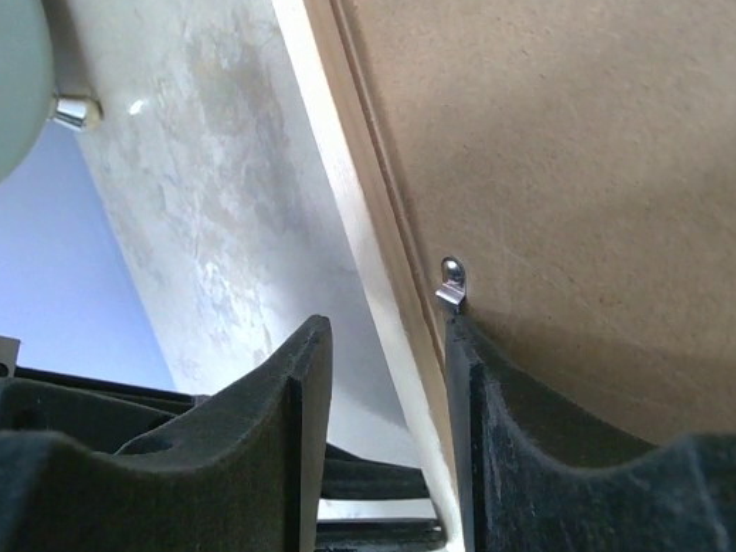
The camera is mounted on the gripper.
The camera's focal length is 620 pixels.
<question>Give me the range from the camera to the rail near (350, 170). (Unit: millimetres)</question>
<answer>Estimated at 152 mm.</answer>
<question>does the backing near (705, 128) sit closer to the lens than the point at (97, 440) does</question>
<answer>Yes</answer>
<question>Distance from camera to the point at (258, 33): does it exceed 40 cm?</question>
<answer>No</answer>
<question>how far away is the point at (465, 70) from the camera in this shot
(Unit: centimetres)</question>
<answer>Its depth is about 12.2 cm.</answer>
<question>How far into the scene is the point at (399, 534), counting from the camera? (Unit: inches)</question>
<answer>Around 6.9 in.</answer>
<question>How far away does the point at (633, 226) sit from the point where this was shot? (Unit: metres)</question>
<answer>I'd estimate 0.103 m.</answer>
